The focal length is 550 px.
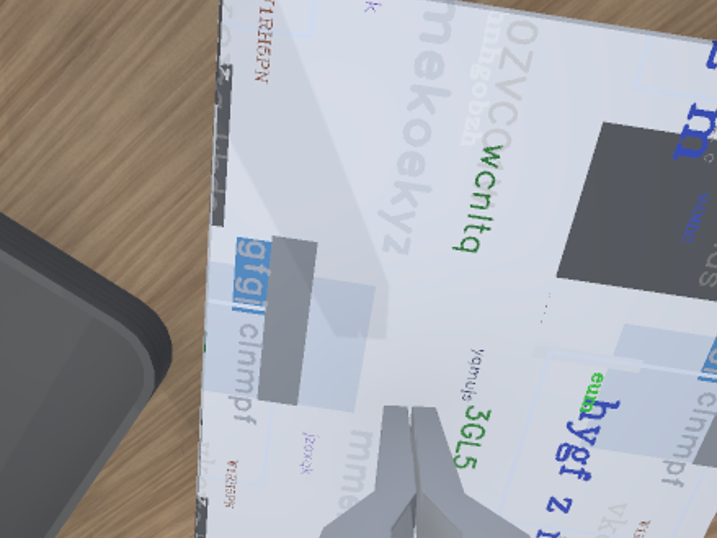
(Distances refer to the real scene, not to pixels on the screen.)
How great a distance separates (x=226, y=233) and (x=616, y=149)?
0.244 ft

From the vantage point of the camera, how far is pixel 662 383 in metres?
0.117

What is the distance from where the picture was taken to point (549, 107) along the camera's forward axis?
9.9 centimetres

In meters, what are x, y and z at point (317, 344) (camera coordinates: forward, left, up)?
(0.116, 0.009, -0.016)

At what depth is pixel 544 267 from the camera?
0.109 m

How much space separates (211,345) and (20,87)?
0.097 metres

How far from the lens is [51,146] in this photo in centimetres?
15.8

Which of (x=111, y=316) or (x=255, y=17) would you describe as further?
(x=111, y=316)

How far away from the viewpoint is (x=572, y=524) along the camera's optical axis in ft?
0.430

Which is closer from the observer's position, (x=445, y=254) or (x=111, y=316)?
(x=445, y=254)

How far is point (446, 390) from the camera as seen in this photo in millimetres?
119

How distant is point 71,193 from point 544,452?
5.80 inches

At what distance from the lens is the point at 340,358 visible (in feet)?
0.386

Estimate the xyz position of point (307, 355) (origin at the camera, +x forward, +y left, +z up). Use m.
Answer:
(0.118, 0.011, -0.019)

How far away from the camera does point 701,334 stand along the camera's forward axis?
0.370ft

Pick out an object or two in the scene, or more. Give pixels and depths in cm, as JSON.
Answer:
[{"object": "box", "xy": [480, 267], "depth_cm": 10.9}]

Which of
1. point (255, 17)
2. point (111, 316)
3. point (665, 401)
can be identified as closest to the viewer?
point (255, 17)

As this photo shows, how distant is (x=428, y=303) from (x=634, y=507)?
2.84 inches
